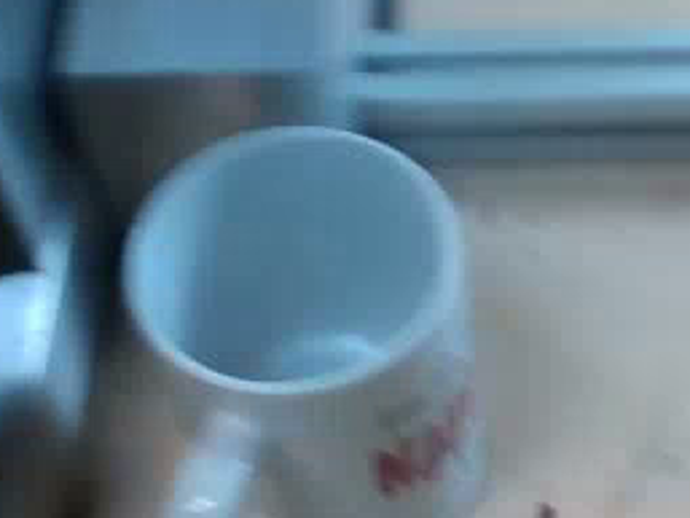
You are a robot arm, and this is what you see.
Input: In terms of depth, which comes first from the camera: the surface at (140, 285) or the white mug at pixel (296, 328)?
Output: the surface at (140, 285)
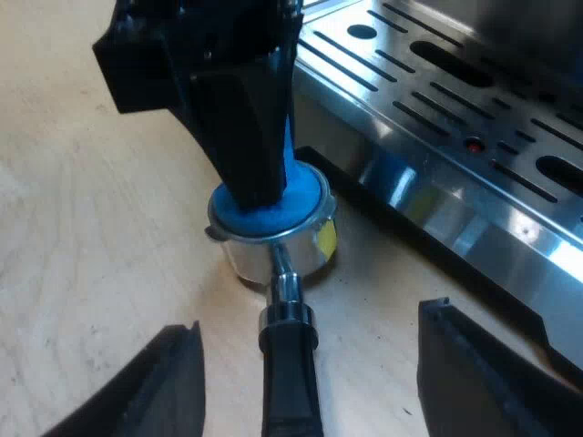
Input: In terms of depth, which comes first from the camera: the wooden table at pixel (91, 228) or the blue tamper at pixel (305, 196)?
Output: the blue tamper
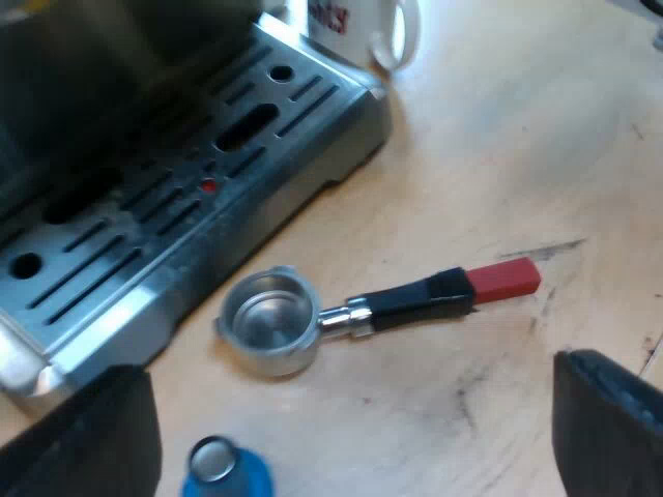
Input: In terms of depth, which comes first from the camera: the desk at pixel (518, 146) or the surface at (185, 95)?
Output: the surface at (185, 95)
